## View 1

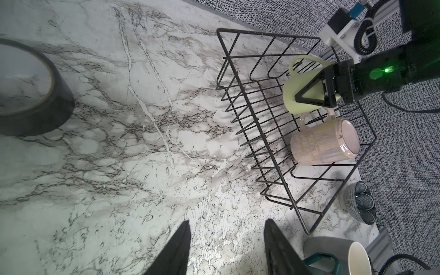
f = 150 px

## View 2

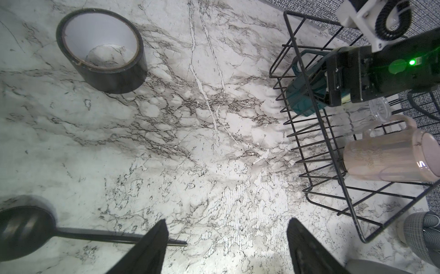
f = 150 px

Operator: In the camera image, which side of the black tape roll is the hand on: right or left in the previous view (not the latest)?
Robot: Right
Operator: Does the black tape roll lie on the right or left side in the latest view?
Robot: Left
